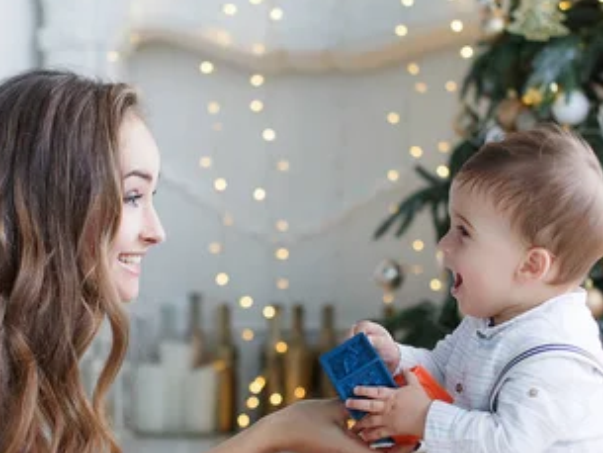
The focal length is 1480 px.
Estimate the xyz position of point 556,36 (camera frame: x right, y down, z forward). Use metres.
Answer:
(0.59, -0.44, 3.47)

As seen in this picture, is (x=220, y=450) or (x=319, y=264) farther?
(x=319, y=264)

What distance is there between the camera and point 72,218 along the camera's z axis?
5.72 feet

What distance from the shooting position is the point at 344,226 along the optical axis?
15.8ft

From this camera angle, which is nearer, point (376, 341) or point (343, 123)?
point (376, 341)

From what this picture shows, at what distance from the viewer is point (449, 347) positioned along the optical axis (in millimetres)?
2072

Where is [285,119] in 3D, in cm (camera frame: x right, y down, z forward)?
(-5, -35, 485)

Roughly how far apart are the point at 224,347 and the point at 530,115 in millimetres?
1565

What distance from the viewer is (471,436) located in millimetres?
1795

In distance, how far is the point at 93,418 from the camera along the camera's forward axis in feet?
5.68

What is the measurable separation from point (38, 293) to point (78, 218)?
4.1 inches

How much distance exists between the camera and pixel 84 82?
72.0 inches

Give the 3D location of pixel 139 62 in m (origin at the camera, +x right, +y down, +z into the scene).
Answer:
(-0.53, -0.54, 4.89)

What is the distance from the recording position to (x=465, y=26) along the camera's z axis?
181 inches

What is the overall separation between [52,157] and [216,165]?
3118mm

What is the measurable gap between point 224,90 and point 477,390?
10.0 feet

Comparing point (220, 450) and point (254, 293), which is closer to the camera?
point (220, 450)

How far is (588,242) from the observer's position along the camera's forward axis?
75.3 inches

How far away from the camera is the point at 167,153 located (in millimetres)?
4879

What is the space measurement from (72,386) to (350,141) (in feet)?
10.4

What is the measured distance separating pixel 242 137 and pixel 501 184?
3.01 metres

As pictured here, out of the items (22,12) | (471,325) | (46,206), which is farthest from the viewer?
(22,12)

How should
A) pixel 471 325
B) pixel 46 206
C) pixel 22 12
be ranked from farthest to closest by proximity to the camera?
pixel 22 12 > pixel 471 325 > pixel 46 206
